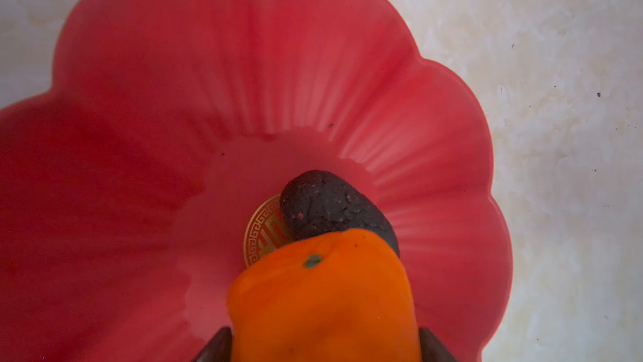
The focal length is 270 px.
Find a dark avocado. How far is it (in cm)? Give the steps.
Position in the image: (330, 202)
Edges: (279, 201), (384, 216)
Span in the image = sqrt((384 - 279)^2 + (216 - 201)^2) = 106 px
Actual span ≈ 5.4 cm
Distance = focal length * actual span / span in the image = 270 * 5.4 / 106 = 13.8 cm
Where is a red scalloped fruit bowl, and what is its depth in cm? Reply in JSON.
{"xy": [156, 73], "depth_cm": 11.1}
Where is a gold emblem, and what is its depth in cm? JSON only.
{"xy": [261, 231], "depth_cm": 15.9}
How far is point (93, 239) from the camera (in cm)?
11.0
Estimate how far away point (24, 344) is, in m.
0.089
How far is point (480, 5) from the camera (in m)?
0.245
